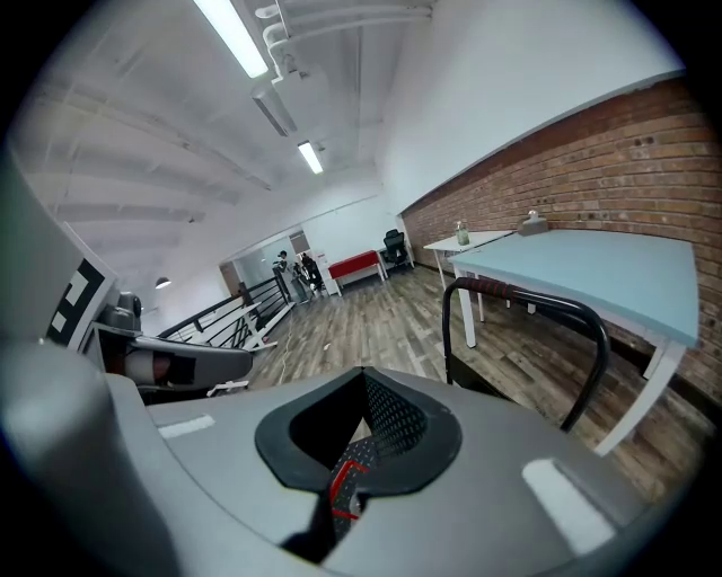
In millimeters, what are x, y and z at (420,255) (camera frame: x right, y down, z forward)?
(1293, -709, 3824)

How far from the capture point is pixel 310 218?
420.2 cm

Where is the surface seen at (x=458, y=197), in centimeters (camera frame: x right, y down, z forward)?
(111.8, -105.0, 174.6)

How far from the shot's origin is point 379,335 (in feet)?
6.091

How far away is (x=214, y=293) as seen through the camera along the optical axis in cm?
431.7

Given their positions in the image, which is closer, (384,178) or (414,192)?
(414,192)

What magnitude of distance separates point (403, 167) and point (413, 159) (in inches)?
17.90

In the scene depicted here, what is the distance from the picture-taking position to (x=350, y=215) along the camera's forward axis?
4.236 m

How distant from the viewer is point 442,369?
1096 millimetres

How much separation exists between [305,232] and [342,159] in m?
2.094

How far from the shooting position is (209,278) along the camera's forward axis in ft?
13.746

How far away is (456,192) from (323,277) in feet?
11.616

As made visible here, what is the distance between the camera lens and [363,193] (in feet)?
13.532

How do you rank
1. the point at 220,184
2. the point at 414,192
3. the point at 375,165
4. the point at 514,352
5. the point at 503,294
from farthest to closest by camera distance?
the point at 375,165
the point at 220,184
the point at 414,192
the point at 514,352
the point at 503,294

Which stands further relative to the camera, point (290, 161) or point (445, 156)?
point (290, 161)

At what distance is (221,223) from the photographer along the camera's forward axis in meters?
4.066

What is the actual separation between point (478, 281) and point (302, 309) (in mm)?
4063
